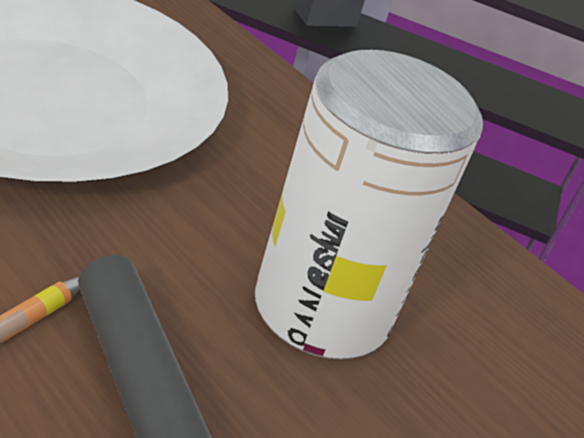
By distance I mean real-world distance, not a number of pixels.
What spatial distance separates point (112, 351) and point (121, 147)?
14.9cm

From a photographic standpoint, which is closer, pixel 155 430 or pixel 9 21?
pixel 155 430

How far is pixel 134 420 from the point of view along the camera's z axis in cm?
30.1

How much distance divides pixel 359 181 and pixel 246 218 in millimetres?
134

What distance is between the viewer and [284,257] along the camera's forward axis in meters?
0.34

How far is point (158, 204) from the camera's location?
418 mm

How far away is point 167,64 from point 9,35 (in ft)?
0.31

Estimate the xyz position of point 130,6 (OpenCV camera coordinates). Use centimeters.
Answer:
(-10.2, -13.4, 52.4)

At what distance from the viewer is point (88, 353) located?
0.34 metres

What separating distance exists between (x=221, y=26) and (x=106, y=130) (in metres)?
0.16

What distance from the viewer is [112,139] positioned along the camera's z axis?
0.44 meters

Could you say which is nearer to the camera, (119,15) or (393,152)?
(393,152)

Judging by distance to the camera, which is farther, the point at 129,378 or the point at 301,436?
the point at 301,436

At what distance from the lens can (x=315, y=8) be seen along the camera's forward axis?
4.535 feet

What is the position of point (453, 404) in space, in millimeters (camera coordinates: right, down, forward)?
(71, 81, 363)

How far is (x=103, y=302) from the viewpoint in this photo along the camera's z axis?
1.088 feet

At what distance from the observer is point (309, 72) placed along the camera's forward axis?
1.66 meters
